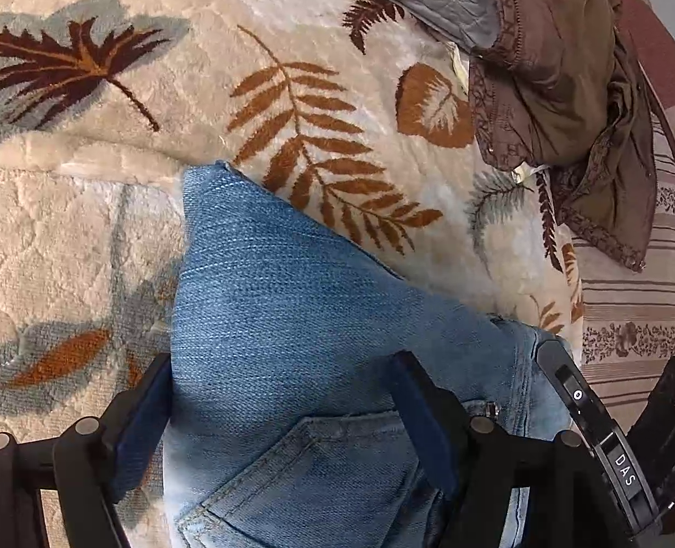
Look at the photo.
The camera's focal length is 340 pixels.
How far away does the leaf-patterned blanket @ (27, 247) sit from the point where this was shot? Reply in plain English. About 0.090 m.
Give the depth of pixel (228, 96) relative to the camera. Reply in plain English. 0.161 m from the camera.
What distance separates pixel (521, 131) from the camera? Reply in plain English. That's 0.344 m.
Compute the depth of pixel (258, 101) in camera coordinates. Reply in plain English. 0.173 m.
